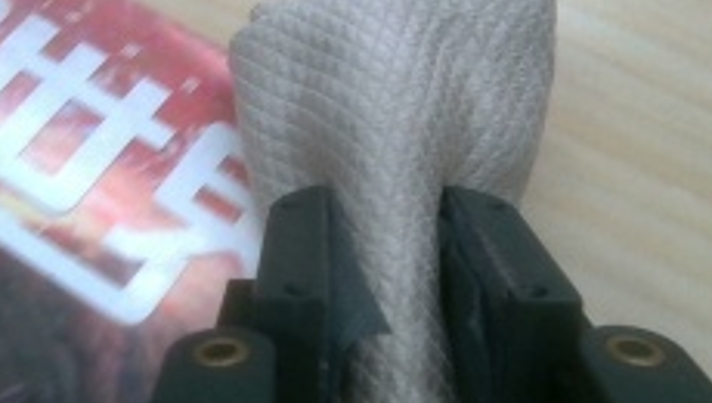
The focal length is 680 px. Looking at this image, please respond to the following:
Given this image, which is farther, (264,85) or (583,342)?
(264,85)

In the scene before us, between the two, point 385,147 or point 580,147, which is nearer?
point 385,147

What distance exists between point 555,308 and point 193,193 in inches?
2.79

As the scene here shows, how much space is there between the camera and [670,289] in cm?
13.2

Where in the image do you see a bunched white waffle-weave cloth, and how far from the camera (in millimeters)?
[397,91], 89 millimeters

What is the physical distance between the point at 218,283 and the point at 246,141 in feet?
0.085

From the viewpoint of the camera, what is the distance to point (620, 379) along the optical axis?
63 mm

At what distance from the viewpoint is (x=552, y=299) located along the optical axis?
0.069 m

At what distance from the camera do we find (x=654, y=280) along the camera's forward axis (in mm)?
132

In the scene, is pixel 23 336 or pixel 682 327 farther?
pixel 682 327

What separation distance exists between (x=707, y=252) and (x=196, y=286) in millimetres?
99

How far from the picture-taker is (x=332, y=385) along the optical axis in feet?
0.250

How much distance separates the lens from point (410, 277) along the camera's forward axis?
84 millimetres

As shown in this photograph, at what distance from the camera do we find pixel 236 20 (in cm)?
14.6

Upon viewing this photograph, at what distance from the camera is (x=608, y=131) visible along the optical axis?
0.145 metres

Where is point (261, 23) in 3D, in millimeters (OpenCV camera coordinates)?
(-14, -26, 99)

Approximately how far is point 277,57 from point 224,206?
0.033m

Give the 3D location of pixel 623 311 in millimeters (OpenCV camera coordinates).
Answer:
(50, 21, 129)
